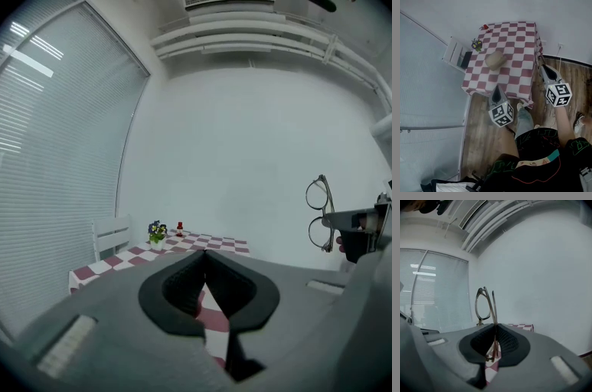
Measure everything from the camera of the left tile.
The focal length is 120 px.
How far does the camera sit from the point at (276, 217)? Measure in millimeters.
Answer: 753 mm
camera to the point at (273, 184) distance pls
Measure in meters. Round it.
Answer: 0.77 m
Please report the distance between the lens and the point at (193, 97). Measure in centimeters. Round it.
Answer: 102 cm
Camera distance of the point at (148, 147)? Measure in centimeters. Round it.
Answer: 111 cm
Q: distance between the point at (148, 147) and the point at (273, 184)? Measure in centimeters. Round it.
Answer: 120 cm
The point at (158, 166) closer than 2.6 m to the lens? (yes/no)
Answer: Yes
